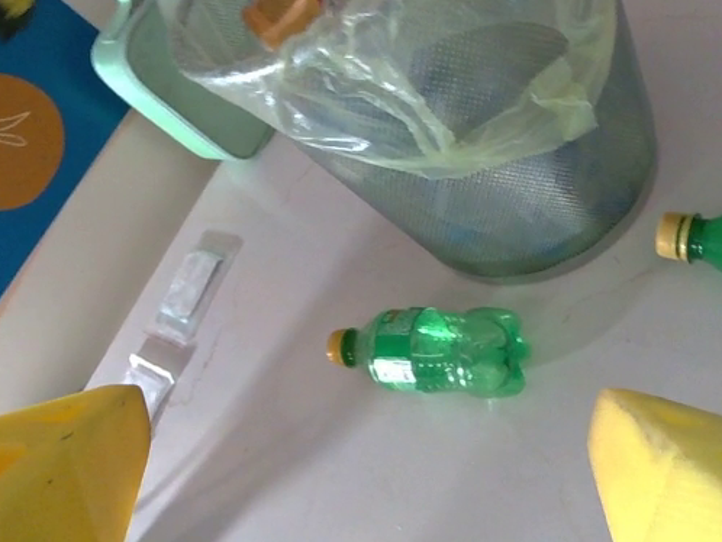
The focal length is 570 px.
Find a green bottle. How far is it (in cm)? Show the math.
Location: (426, 349)
Endpoints: (428, 309), (428, 392)
Span in the image = 392 - 309 = 83 px
True span ~ 5.8 cm
Depth = focal length * true span / span in the image = 570 * 5.8 / 83 = 39.8 cm
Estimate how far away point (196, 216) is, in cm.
77.6
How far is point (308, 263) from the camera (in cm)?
59.9
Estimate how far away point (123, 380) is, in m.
0.666
